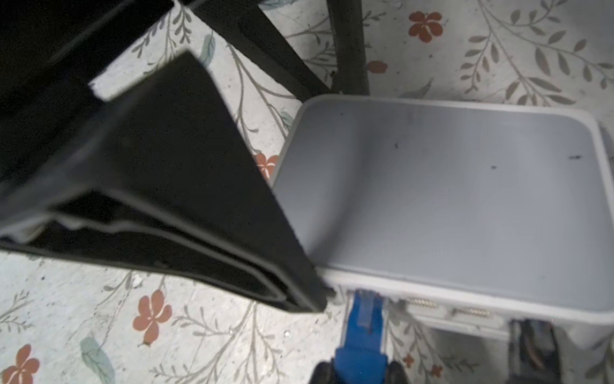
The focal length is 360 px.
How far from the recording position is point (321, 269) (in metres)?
0.10

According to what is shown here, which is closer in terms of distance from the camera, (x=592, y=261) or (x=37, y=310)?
(x=592, y=261)

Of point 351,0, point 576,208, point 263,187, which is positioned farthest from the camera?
point 351,0

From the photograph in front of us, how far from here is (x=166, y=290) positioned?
16.6cm

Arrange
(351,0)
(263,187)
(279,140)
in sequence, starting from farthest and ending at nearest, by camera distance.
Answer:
(279,140)
(351,0)
(263,187)

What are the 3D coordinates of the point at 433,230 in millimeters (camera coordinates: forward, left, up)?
(98, -36, -10)

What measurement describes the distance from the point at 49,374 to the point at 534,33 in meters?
0.25

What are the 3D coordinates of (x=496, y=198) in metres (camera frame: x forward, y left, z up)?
(0.098, -0.055, -0.002)

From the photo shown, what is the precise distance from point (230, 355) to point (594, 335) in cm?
12.4

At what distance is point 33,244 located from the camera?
7.9 centimetres

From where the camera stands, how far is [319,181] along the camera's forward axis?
0.12 metres

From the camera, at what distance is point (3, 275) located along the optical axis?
7.76 inches

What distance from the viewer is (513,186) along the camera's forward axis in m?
0.10

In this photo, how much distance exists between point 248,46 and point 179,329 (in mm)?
110

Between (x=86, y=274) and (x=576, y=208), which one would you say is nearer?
(x=576, y=208)

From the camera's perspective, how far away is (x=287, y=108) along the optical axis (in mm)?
171

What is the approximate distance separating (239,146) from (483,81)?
0.12 m

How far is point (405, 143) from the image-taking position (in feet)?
0.38

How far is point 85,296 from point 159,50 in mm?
119

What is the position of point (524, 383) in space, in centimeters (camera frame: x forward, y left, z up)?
(7.7, -4.9, -4.1)

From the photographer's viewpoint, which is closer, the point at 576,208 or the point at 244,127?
the point at 576,208

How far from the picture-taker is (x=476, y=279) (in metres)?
0.09

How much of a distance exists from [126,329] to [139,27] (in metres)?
0.12
